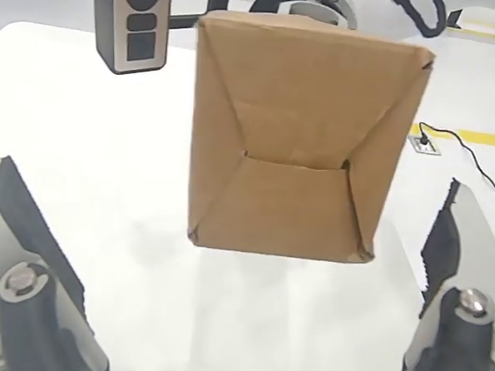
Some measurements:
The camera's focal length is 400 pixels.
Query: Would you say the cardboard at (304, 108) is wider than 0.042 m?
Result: Yes.
